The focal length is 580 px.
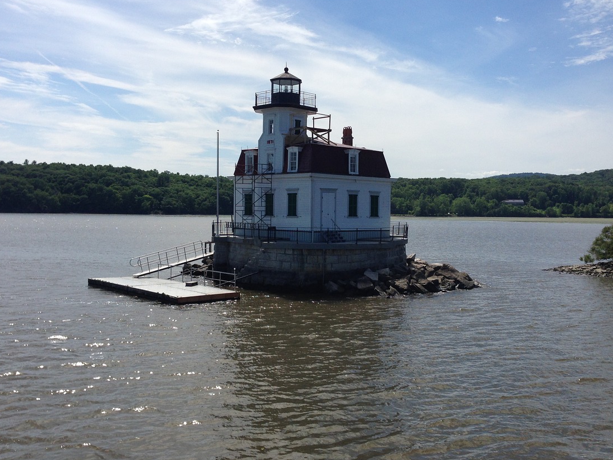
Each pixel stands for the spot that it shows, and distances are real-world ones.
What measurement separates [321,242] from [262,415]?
18.7 metres

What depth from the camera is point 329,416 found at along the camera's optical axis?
1315 cm

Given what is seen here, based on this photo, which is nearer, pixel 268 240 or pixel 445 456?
pixel 445 456

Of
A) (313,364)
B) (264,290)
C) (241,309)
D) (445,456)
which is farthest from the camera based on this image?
(264,290)

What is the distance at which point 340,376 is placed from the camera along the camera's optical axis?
16.1m

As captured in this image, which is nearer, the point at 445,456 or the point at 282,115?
the point at 445,456

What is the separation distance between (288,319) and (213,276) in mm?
12150

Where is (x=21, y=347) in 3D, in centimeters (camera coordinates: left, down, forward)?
(910, 375, 1853)

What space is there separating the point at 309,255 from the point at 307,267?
0.64m

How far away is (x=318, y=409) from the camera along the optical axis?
534 inches

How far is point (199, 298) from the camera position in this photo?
27.1 metres

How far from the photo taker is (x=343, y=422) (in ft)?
42.1

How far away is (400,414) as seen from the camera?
13488mm

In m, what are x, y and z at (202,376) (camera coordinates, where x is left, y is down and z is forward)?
(2.87, 4.02, 15.93)

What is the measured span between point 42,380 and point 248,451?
23.0ft

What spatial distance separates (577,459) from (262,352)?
976 cm

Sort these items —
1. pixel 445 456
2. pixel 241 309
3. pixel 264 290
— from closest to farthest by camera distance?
pixel 445 456
pixel 241 309
pixel 264 290

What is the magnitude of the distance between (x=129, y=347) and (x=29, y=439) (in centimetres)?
713

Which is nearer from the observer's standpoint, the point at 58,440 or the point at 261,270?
the point at 58,440

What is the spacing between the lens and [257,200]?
34.9 metres

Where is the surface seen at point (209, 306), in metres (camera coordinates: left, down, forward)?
(4.38, 3.48, 26.27)

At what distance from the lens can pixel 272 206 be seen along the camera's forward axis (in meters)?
34.0

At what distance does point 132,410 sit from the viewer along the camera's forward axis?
13343mm
